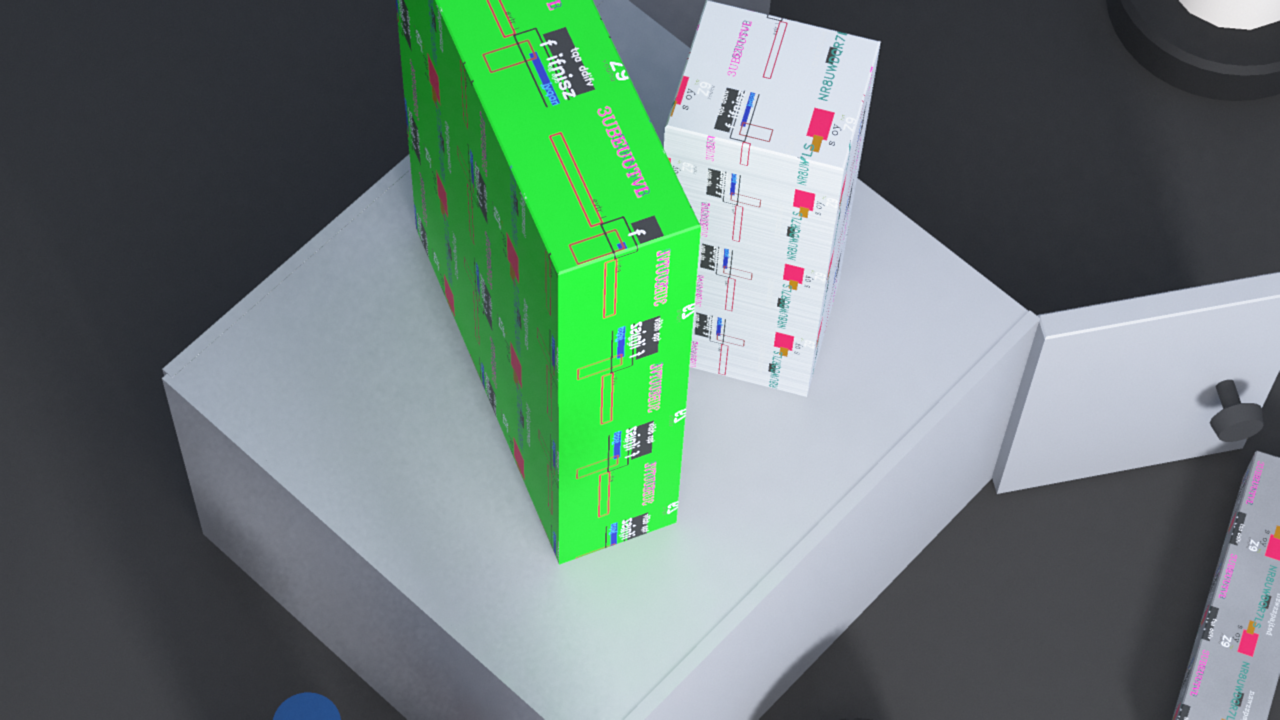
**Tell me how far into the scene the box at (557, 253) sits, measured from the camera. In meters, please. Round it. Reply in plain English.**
Seen from the camera, the box at (557, 253) lies at a depth of 1.1 m.

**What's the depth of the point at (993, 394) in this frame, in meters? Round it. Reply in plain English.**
The point at (993, 394) lies at roughly 1.4 m from the camera.

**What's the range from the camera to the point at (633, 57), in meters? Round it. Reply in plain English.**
The distance from the camera to the point at (633, 57) is 1.5 m.

